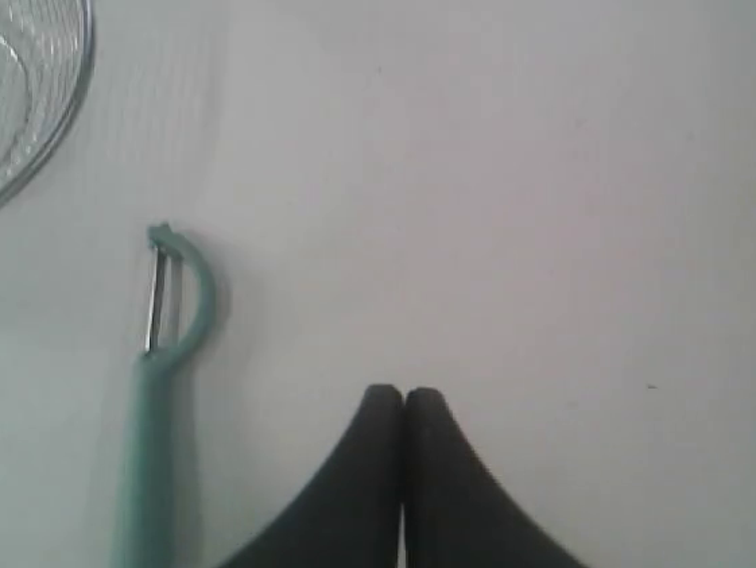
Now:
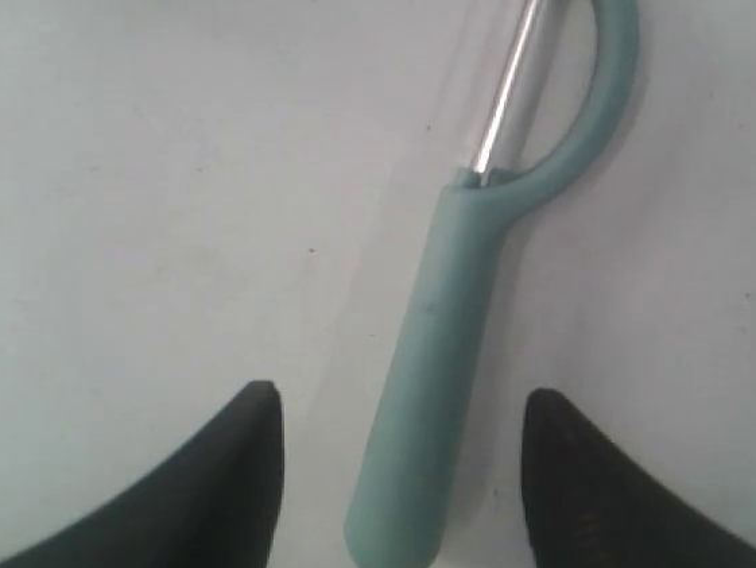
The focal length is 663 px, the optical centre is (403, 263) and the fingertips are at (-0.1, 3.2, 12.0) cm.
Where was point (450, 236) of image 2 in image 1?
[139, 385]
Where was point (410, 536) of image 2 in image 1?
[145, 558]
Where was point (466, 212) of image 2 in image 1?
[145, 369]
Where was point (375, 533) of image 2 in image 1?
[125, 563]
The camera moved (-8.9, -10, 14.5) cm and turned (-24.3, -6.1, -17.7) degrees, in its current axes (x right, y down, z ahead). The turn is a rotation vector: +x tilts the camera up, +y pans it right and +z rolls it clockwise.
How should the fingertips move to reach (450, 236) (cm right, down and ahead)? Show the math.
Match in image 1: (139, 385)
Lens distortion: small
Without the rotation = (139, 385) rotated by (24.3, 6.1, 17.7) degrees = (229, 28)
Parallax in x = 229 - 450 = -221 px
Pixels from centre = 229 - 403 = -174 px
Depth = (focal length * move right - pixels from centre * move ahead) / parallax = (663 * (-8.9) - (-174) * 14.5) / (-221) = (-5900.7 - (-2523)) / (-221) = -3377.7 / (-221) = 15.3 cm
Right of the camera = (x - centre x) * depth / focal length = (450 - 403) * 15.3 / 663 = 1.1 cm
Down from the camera = (y - centre y) * depth / focal length = (236 - 263) * 15.3 / 663 = -0.6 cm
From the fingertips = (right, down, depth) - fingertips = (1.1, -0.6, 15.3) - (-0.1, 3.2, 12.0) = (1.2, -3.8, 3.3) cm
If I closed now, would that point be between the fingertips? no
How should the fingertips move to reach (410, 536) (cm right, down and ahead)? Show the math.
Match in image 1: (145, 558)
Lens distortion: small
Without the rotation = (145, 558) rotated by (24.3, 6.1, 17.7) degrees = (209, 188)
Parallax in y = 188 - 536 = -348 px
Pixels from centre = 188 - 263 = -75 px
Depth = (focal length * move down - pixels from centre * move ahead) / parallax = (663 * (-10) - (-75) * 14.5) / (-348) = (-6630 - (-1087.5)) / (-348) = -5542.5 / (-348) = 15.9 cm
Right of the camera = (x - centre x) * depth / focal length = (410 - 403) * 15.9 / 663 = 0.2 cm
Down from the camera = (y - centre y) * depth / focal length = (536 - 263) * 15.9 / 663 = 6.5 cm
From the fingertips = (right, down, depth) - fingertips = (0.2, 6.5, 15.9) - (-0.1, 3.2, 12.0) = (0.3, 3.3, 3.9) cm
If I closed now, would that point be between the fingertips? no
